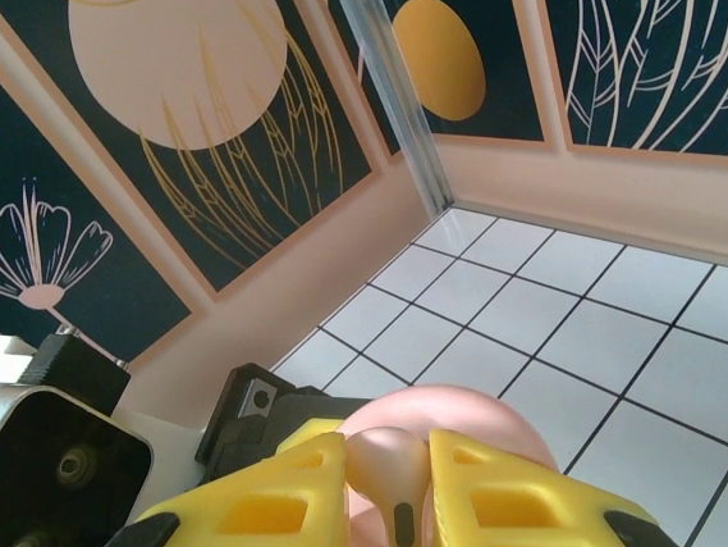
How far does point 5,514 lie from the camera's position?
0.327 feet

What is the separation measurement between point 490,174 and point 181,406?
0.57m

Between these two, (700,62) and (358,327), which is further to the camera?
(358,327)

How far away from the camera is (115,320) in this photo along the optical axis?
643mm

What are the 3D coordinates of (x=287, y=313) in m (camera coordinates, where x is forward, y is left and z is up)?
(0.779, 0.117, -0.061)

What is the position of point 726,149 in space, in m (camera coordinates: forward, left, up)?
(0.484, -0.357, 0.122)

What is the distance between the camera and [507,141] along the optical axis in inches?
27.70

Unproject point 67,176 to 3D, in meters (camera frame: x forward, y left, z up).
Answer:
(0.575, 0.334, 0.109)

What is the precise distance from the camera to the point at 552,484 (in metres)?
0.07

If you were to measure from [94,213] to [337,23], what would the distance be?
1.357ft

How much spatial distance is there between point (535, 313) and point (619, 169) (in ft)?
0.65

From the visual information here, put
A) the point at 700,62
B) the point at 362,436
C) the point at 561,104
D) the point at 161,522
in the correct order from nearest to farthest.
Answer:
the point at 161,522 → the point at 362,436 → the point at 700,62 → the point at 561,104

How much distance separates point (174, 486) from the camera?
14.7 centimetres

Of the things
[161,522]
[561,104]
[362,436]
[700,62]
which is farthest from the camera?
[561,104]

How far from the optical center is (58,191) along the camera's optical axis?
0.57 metres

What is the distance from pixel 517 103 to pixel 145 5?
0.46 m

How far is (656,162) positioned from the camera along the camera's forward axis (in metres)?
0.55

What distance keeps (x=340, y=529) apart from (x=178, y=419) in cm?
72.0

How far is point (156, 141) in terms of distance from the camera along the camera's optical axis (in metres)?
0.62

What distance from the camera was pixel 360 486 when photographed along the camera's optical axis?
8.9 cm

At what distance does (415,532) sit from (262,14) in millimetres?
699

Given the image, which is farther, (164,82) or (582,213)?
(582,213)

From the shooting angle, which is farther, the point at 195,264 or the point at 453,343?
the point at 195,264
